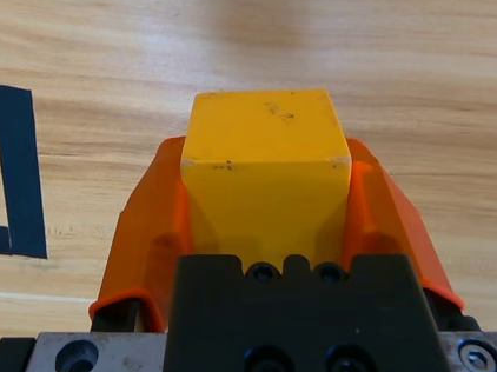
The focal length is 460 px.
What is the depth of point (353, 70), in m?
0.218
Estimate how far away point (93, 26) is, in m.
0.209
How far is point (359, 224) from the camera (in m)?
0.106
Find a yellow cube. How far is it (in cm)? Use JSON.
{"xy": [265, 159], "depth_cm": 11.1}
